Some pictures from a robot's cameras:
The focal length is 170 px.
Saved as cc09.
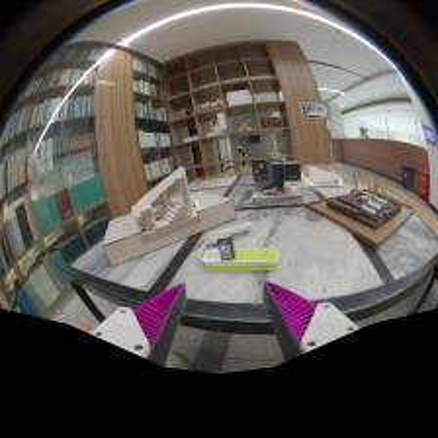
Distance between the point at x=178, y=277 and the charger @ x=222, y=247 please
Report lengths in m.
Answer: 0.143 meters
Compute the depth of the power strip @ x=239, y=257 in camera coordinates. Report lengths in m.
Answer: 0.426 meters
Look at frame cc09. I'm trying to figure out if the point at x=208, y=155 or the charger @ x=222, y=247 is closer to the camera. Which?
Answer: the charger @ x=222, y=247
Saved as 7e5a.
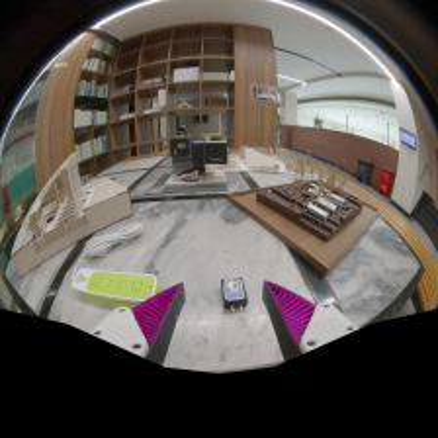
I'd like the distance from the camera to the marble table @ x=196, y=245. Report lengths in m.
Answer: 0.397 meters
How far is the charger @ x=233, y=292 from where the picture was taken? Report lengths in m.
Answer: 0.255 meters
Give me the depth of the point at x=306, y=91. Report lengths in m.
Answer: 5.007 meters
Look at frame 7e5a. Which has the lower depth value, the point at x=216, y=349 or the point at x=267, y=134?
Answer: the point at x=216, y=349
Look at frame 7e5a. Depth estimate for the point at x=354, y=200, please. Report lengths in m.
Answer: 0.558 meters
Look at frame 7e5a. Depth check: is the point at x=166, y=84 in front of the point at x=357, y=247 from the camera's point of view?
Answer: no
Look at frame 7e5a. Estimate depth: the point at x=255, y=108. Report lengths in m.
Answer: 2.306 meters
